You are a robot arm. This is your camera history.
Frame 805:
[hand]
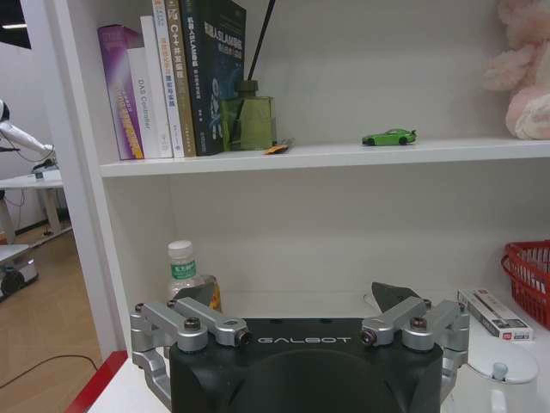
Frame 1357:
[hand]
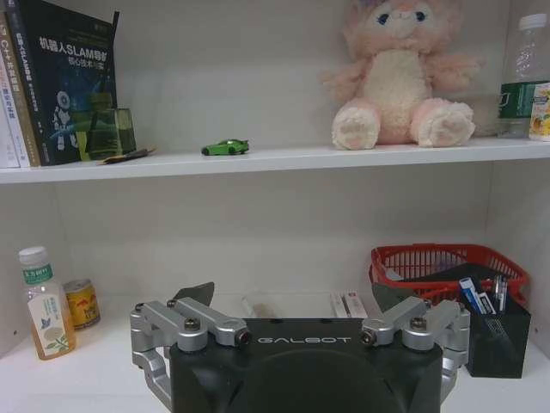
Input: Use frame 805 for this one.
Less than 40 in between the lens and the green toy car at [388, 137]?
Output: yes
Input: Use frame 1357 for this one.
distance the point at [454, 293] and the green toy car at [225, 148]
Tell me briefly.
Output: Roughly 17.6 in.
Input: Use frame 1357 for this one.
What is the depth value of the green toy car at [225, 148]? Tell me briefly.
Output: Estimated at 21.5 in.
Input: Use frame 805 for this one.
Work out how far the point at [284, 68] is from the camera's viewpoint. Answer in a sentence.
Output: It's roughly 26.4 in from the lens.
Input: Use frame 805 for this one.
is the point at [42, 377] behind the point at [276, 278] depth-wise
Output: yes
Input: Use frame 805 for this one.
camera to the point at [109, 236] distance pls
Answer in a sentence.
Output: I'd estimate 21.2 in.
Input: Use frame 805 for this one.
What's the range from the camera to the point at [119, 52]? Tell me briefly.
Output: Close to 20.4 in.
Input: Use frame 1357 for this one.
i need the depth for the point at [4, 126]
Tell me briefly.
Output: 21.8 in from the camera.
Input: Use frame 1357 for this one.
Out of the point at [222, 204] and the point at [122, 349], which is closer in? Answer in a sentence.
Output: Pretty sure it's the point at [122, 349].
